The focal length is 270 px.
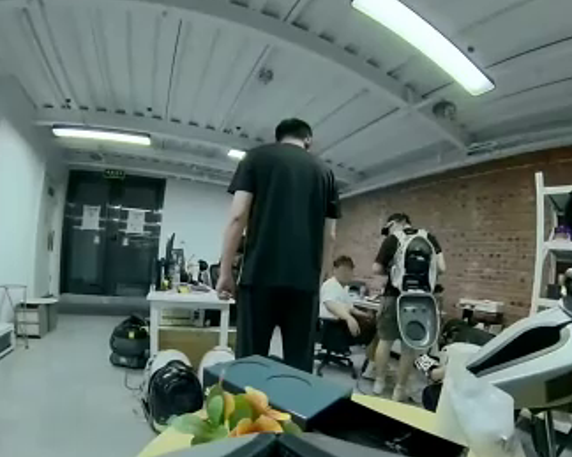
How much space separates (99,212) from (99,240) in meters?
0.553

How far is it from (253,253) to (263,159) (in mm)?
414

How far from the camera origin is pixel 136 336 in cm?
201.8

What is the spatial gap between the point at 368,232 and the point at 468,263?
181.9 cm

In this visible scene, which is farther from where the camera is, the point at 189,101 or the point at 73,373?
the point at 189,101

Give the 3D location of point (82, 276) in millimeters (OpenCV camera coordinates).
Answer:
(-3917, 715, 4293)

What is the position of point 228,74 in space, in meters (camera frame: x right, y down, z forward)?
(-0.558, -1.605, 2.680)

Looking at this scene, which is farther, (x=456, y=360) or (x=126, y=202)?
(x=126, y=202)

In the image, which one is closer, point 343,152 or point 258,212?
point 258,212

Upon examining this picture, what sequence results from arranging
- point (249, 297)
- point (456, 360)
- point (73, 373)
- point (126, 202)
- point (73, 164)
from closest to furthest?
point (456, 360) → point (249, 297) → point (73, 373) → point (73, 164) → point (126, 202)

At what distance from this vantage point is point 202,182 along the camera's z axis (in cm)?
532.8

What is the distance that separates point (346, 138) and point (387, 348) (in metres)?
2.782

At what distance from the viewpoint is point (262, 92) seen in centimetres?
298.8

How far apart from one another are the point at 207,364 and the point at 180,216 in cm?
401.8

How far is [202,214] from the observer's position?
5.240 metres

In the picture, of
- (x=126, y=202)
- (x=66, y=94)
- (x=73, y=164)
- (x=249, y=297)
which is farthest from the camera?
(x=126, y=202)

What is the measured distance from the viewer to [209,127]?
377.1cm

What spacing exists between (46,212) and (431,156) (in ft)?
19.423

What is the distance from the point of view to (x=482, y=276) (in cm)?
258.6

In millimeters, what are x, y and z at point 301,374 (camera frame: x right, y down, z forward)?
(31, 272, 448)

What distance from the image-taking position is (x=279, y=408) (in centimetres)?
31.4

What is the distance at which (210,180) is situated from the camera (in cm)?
508.6

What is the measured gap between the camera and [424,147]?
3625mm
